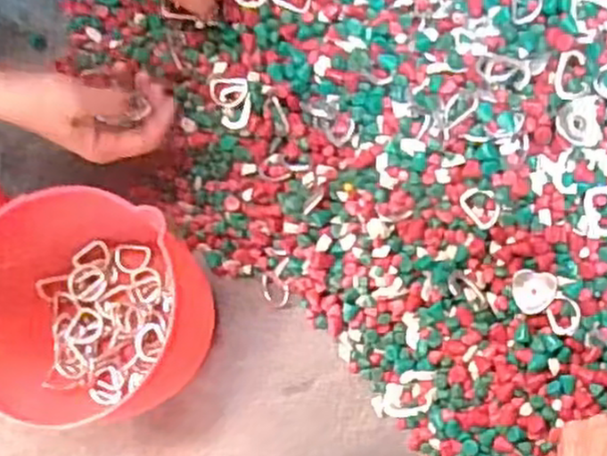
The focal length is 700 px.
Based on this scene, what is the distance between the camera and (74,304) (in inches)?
27.84

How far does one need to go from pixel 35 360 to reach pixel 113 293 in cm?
8.4

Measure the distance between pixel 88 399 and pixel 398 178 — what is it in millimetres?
340

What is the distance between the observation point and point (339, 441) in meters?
0.58

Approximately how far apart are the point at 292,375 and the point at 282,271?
9.0 centimetres

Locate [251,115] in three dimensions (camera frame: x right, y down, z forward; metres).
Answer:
(-0.038, -0.097, 0.669)

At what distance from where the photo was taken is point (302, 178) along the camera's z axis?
0.63 metres

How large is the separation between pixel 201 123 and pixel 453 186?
250mm

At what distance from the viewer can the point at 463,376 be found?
546 millimetres

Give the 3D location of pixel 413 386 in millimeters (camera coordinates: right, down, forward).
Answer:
(91, 133, 570)

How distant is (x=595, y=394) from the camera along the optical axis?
499mm

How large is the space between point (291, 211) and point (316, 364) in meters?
0.13

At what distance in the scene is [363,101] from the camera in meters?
0.61

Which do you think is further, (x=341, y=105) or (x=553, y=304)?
(x=341, y=105)

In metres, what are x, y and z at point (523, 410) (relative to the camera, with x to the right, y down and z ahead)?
(0.172, 0.144, 0.519)

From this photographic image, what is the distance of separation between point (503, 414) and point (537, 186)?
181 millimetres

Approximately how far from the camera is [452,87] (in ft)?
1.81

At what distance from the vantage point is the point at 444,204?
0.56 metres

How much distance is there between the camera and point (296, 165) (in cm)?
63.5
